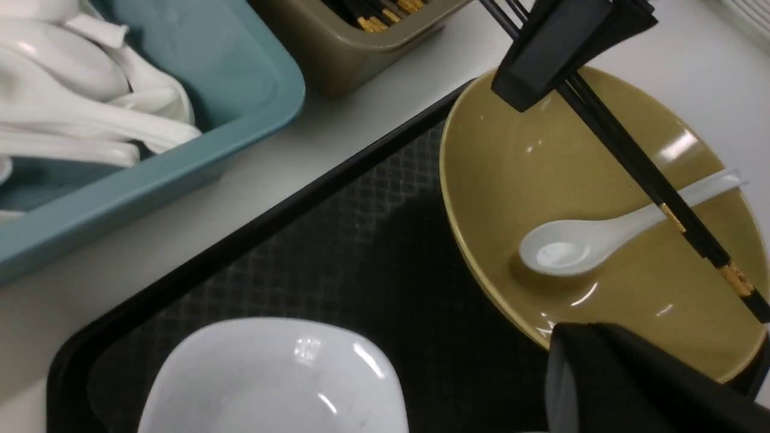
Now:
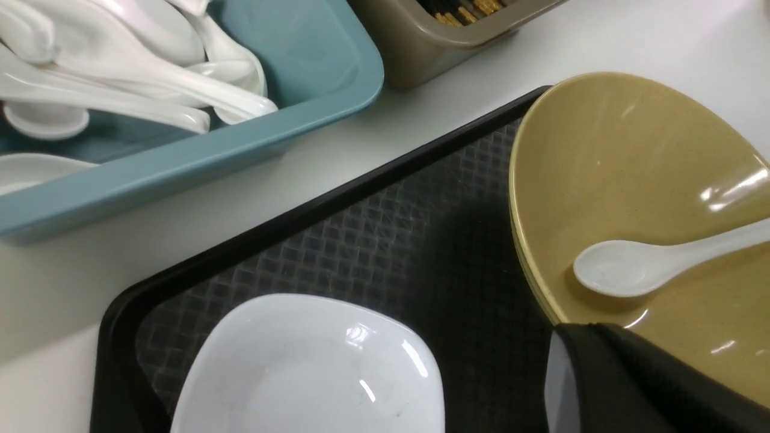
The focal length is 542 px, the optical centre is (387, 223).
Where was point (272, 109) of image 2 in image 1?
[196, 135]
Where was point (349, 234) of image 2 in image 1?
[296, 249]
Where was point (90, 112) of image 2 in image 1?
[13, 159]
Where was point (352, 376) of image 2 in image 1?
[311, 392]
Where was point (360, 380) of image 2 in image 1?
[319, 394]
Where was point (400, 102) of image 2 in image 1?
[334, 110]
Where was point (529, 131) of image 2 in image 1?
[459, 127]
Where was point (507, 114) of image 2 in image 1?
[440, 110]
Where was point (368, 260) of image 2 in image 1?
[318, 272]
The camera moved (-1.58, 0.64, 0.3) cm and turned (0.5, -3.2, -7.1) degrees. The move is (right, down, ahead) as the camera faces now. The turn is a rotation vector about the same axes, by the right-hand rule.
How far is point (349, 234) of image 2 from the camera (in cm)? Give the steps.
Match in image 1: (296, 249)
Lens distortion: small
With the camera's turn undone = (296, 249) rotated by (-0.5, 3.2, 7.1) degrees = (324, 244)
Shift in x = 324 - 349 = -25 px
Pixels from centre = 324 - 387 = -63 px
Depth = (focal length × move right - pixels from centre × move ahead) / shift = (542 × (-1.58) - (-63) × 0.3) / (-25) = (-856.36 - (-18.9)) / (-25) = -837.46 / (-25) = 33.5 cm
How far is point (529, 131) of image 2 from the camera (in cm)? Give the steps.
Match in image 1: (459, 127)
Lens distortion: small
With the camera's turn undone = (459, 127) rotated by (-0.5, 3.2, 7.1) degrees = (501, 143)
Shift in x = 501 - 529 = -28 px
Pixels from centre = 501 - 387 = 114 px
Depth = (focal length × move right - pixels from centre × move ahead) / shift = (542 × (-1.58) - 114 × 0.3) / (-28) = (-856.36 - 34.2) / (-28) = -890.56 / (-28) = 31.8 cm
